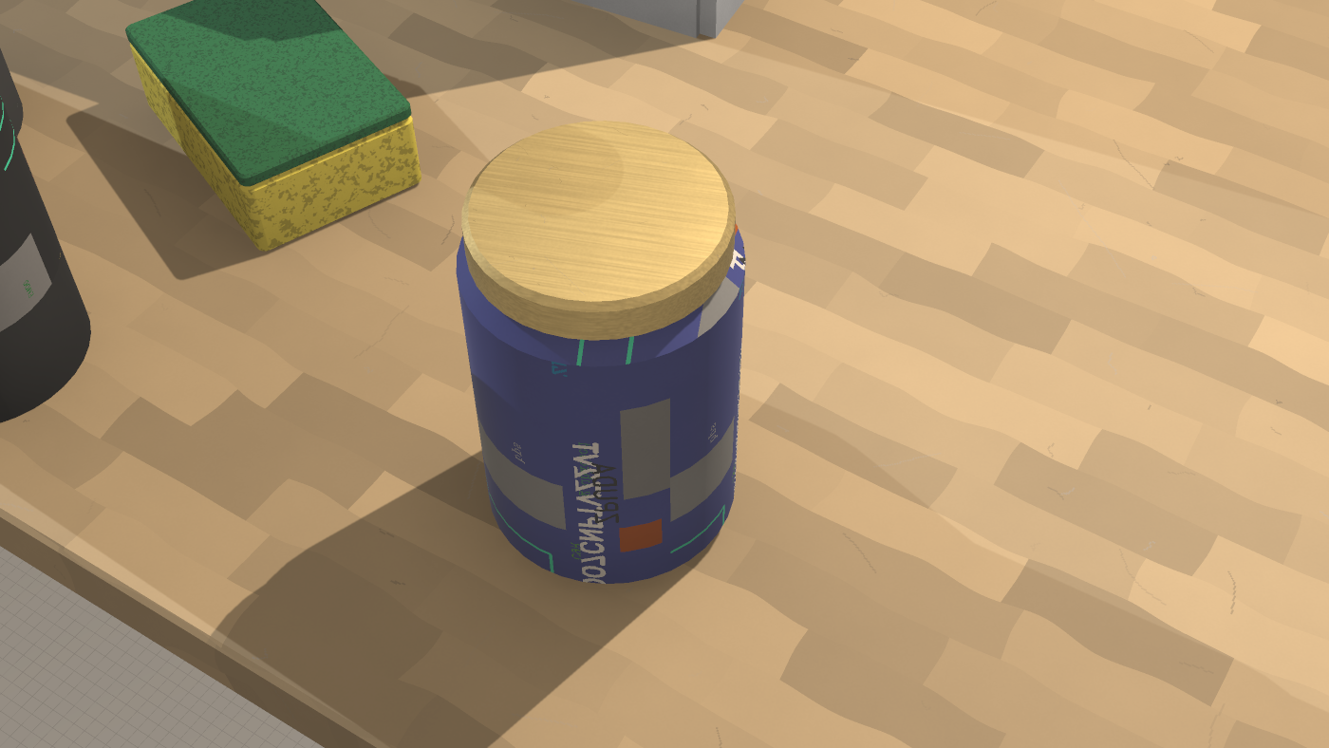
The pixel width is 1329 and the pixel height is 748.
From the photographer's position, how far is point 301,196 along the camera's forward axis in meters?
0.62

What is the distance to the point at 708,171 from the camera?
46.2cm

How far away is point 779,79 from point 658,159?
242 mm

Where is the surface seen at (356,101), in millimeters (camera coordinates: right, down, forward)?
(-117, -104, 623)

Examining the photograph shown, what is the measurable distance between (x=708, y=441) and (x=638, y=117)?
9.00 inches

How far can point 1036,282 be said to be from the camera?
0.61 m

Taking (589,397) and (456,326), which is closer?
(589,397)

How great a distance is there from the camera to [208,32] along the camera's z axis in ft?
2.13

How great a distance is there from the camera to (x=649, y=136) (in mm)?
472

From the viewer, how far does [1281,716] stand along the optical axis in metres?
0.50

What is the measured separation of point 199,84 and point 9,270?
0.12 metres

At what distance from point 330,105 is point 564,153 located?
0.19 meters

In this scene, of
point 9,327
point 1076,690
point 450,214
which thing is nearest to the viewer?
point 1076,690

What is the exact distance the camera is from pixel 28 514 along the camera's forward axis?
548 mm

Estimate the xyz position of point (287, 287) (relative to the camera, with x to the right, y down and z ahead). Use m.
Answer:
(-0.142, -0.033, 0.616)

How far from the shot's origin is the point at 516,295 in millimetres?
434

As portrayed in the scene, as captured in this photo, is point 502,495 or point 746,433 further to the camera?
point 746,433

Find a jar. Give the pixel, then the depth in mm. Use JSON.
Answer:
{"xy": [605, 346], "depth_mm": 441}
